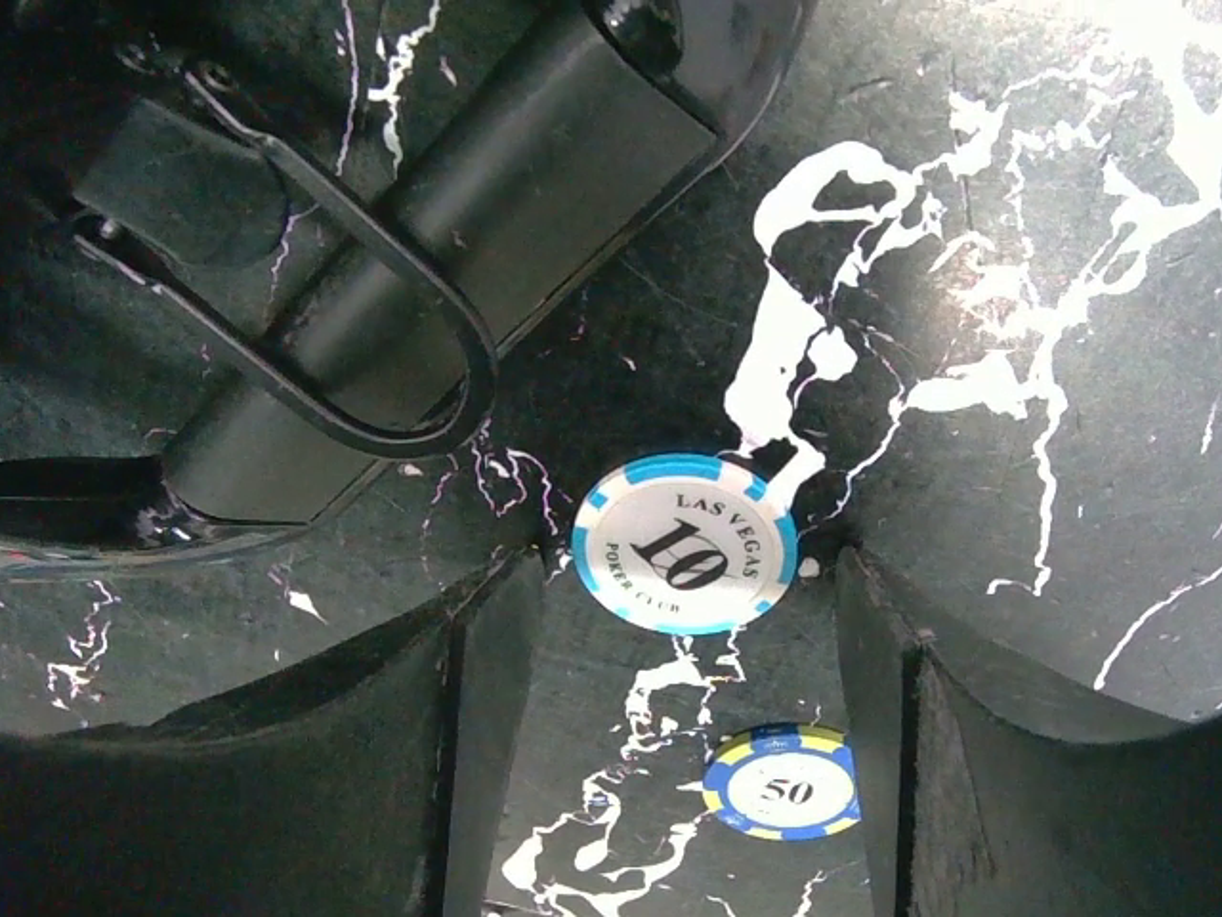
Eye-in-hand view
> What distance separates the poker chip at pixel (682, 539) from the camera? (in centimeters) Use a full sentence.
The depth of the poker chip at pixel (682, 539) is 14.6 centimeters.
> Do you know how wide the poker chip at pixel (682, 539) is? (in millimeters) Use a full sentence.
Width-wise, the poker chip at pixel (682, 539) comes in at 39 millimeters.
